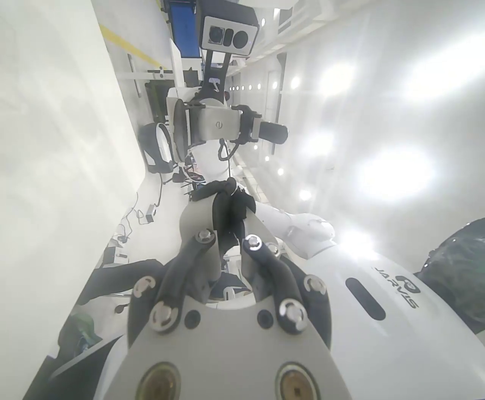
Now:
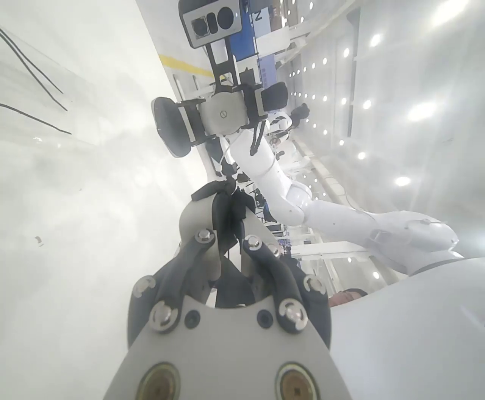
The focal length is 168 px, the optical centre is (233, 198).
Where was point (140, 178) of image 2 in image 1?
[63, 161]
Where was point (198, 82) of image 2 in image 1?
[134, 64]
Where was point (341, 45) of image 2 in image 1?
[272, 77]
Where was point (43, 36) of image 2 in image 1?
out of view
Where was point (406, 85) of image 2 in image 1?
[311, 123]
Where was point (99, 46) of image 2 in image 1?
out of view
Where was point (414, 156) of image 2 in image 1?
[312, 177]
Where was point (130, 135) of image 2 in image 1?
[52, 106]
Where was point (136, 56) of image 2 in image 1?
[66, 12]
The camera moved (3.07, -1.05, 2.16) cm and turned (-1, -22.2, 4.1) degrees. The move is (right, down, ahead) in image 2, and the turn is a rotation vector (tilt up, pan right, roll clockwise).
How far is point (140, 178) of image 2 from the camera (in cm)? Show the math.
Same point in image 1: (63, 161)
Lens distortion: small
With the camera's turn undone = (63, 161) rotated by (1, 22.2, -4.1) degrees = (159, 174)
Shift in x = 159 - 140 = 19 px
Pixels from centre = 159 - 233 = -74 px
Depth = (focal length * move right - pixels from centre * move ahead) / shift = (168 * 3.07 - (-74) * 2.16) / 19 = (515.76 - (-159.84)) / 19 = 675.6 / 19 = 35.6 cm
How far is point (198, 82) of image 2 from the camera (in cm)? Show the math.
Same point in image 1: (134, 64)
Lens distortion: small
With the camera's turn undone = (134, 64) rotated by (1, 22.2, -4.1) degrees = (200, 83)
Shift in x = 200 - 198 = 2 px, too small to triangulate
Depth by eye ~ 262.9 cm
